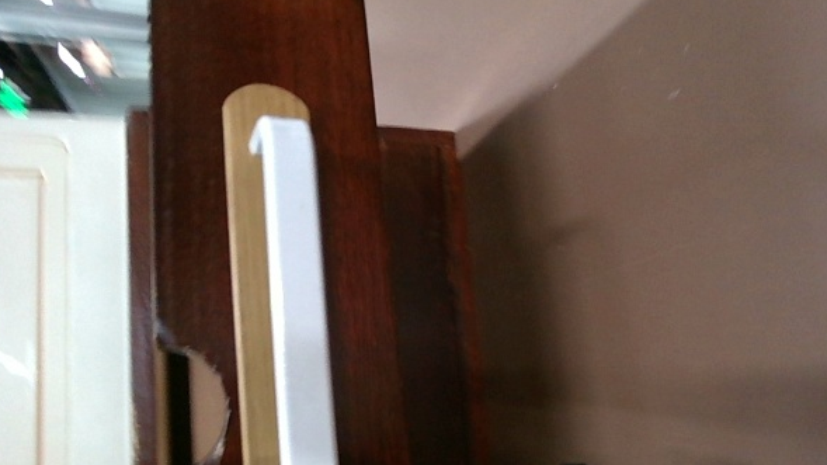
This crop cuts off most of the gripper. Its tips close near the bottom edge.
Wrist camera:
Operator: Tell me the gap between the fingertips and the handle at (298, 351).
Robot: The gap is 4.2 cm.
